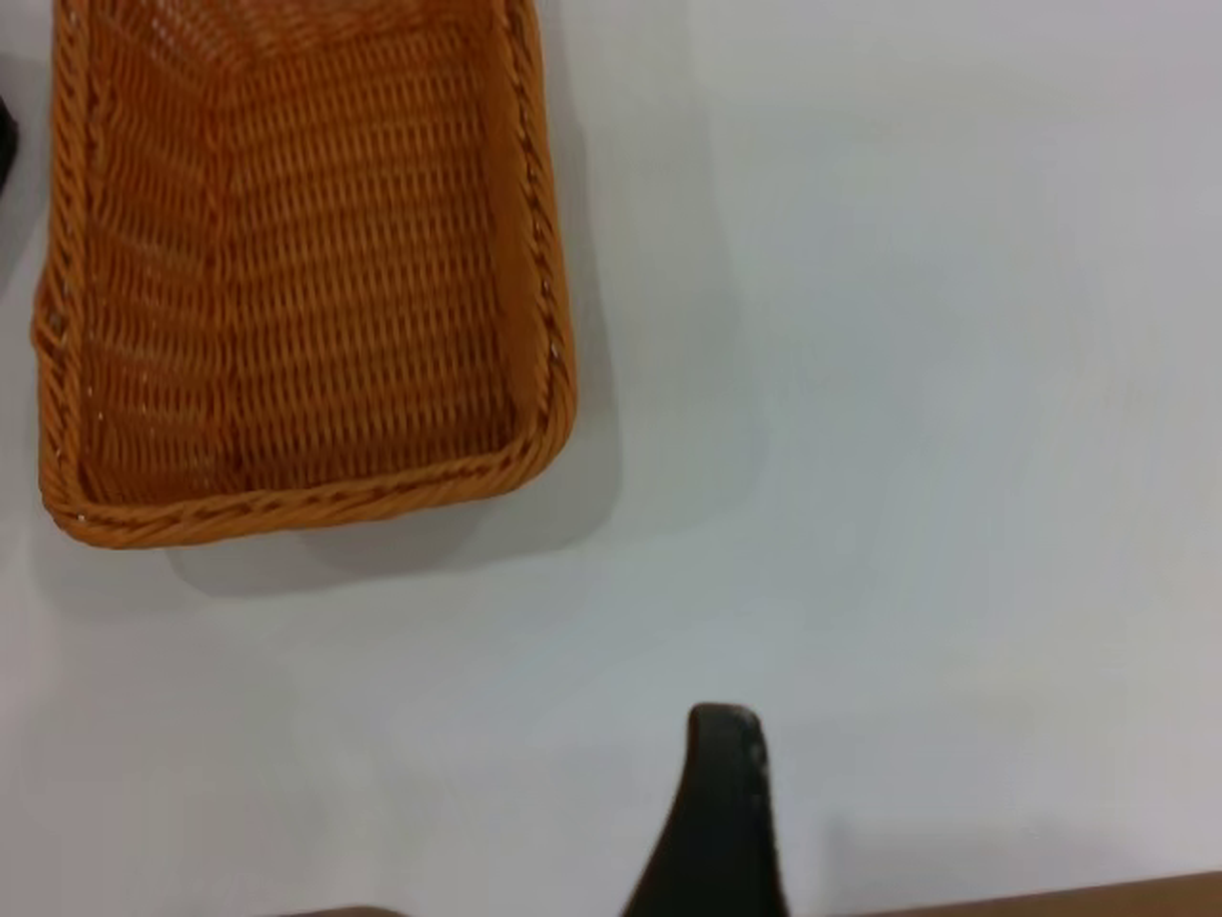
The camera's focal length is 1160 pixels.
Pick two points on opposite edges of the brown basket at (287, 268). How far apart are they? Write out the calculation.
Real span ≈ 20.3 cm
Edges: (42, 274), (564, 274)
Apparent span = 564 − 42 = 522 px
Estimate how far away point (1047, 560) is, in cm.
44.7
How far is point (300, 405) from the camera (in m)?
0.504
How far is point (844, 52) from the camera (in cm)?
52.7
